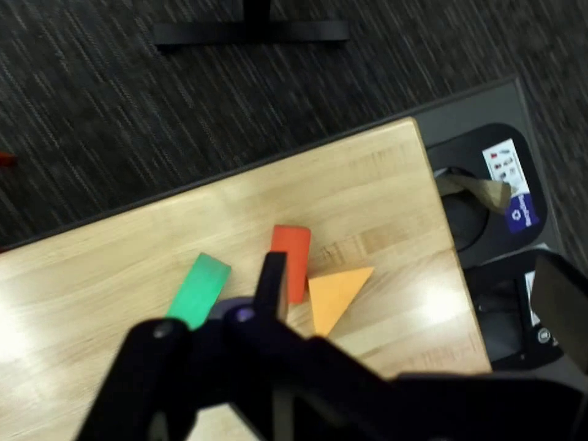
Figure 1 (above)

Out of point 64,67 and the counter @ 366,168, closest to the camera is the counter @ 366,168.
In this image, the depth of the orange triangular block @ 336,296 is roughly 47.0 centimetres.
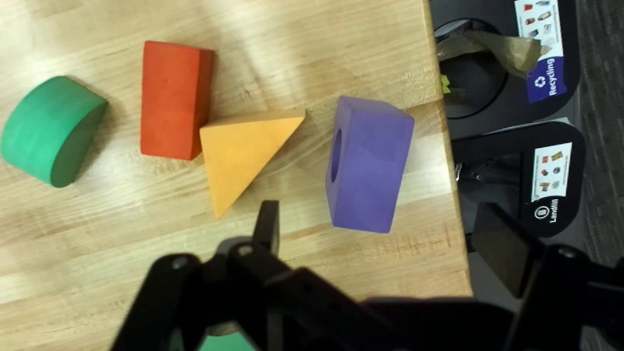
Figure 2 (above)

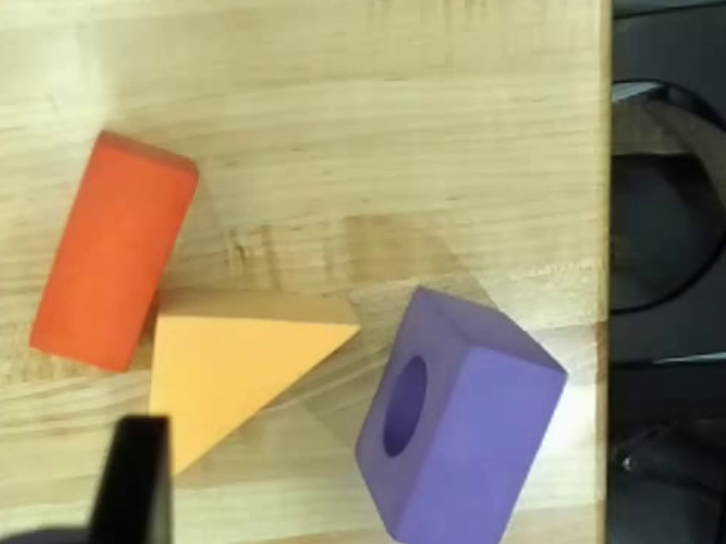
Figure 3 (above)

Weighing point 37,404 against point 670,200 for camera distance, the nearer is point 37,404.
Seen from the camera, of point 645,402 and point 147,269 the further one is point 645,402.
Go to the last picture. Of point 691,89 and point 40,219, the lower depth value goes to point 40,219.
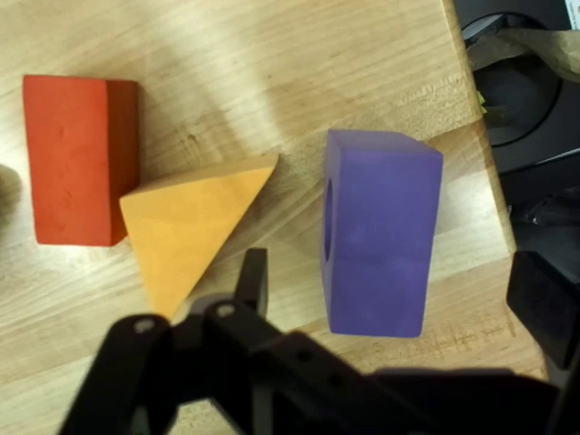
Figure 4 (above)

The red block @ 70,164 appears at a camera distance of 20.1 centimetres.
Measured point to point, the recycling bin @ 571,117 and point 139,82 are 69.4 centimetres apart.
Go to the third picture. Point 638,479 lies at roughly 113.2 centimetres from the camera.
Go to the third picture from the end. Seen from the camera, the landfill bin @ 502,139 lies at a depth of 77.5 centimetres.
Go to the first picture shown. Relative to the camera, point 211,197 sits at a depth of 49.1 centimetres.
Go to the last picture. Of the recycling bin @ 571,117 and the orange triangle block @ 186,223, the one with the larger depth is the recycling bin.
